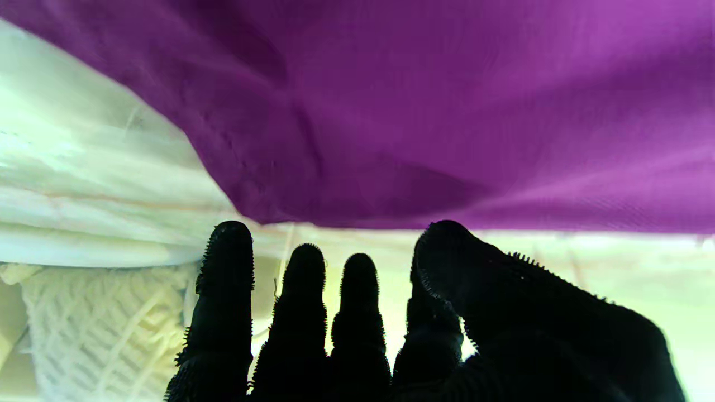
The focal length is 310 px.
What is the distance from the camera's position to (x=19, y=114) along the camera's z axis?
0.345ft

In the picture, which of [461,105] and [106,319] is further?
[106,319]

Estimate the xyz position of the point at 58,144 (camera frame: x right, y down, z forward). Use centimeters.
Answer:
(-12.4, -2.5, 12.7)

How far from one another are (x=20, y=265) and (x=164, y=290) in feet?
0.56

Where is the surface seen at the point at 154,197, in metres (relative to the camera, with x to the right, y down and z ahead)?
(-0.123, -0.004, 0.188)

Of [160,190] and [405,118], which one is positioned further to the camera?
[160,190]

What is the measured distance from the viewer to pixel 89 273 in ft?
1.25

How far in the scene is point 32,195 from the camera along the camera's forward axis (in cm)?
21.9

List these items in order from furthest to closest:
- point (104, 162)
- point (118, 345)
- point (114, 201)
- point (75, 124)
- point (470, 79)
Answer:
point (118, 345) > point (114, 201) > point (104, 162) > point (75, 124) > point (470, 79)

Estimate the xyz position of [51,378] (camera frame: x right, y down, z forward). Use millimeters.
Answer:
(-316, 183, 313)

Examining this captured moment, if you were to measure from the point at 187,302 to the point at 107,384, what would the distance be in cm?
10.9

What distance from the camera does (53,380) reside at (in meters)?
0.31

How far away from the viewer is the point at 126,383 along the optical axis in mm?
329

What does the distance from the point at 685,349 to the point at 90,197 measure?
684mm

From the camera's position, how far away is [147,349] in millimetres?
352

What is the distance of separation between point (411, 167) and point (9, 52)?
0.375ft

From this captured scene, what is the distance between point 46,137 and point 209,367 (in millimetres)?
121

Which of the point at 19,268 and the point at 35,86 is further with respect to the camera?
the point at 19,268

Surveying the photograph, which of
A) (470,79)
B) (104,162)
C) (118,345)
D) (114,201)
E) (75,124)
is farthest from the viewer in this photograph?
(118,345)

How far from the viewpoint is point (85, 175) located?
0.16 meters

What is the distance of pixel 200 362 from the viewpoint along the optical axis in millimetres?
76

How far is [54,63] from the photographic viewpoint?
78mm

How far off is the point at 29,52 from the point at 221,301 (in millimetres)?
80
